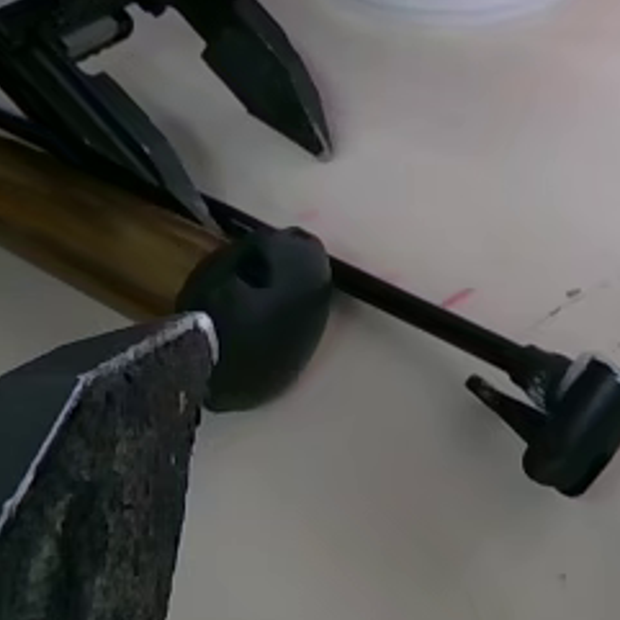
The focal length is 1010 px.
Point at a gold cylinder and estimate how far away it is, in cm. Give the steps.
Position in the image: (117, 248)
Edges: (10, 251), (55, 161)
Span in pixels = sqrt((55 - 10)^2 + (251 - 161)^2) = 101 px
Real span: about 2.6 cm
Distance from the camera = focal length * real span / span in pixels = 1010 * 2.6 / 101 = 26.0 cm
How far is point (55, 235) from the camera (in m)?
0.249
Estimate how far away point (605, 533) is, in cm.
21.6
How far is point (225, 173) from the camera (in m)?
0.295
